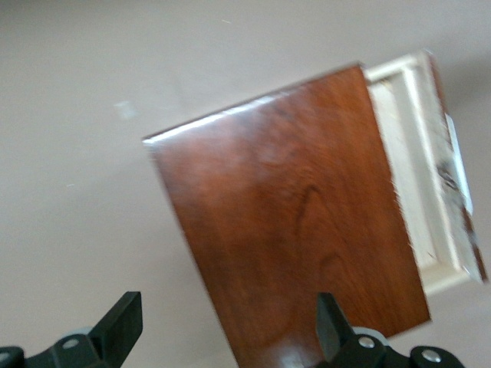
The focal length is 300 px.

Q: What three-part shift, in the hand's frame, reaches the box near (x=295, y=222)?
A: right by 6.6 cm; up by 0.4 cm; forward by 18.6 cm
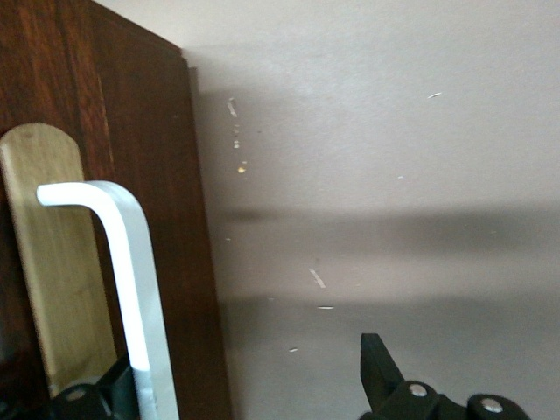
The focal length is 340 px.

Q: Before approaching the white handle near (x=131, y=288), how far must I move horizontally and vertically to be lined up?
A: left by 4.0 cm; up by 4.2 cm
